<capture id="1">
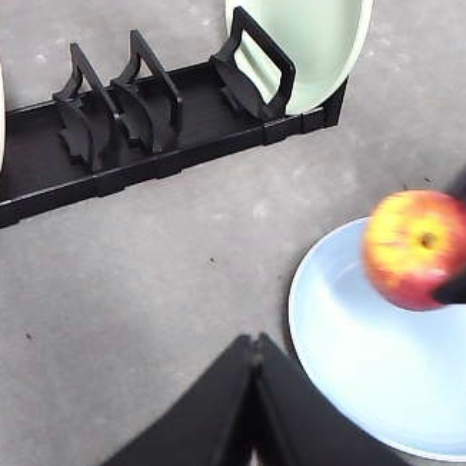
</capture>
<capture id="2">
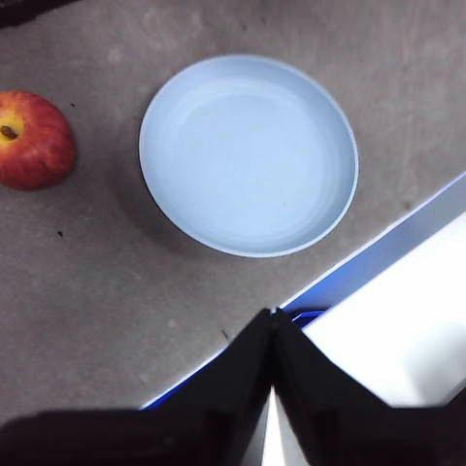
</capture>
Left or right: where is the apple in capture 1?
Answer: Right
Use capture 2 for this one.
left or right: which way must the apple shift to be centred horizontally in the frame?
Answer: Right
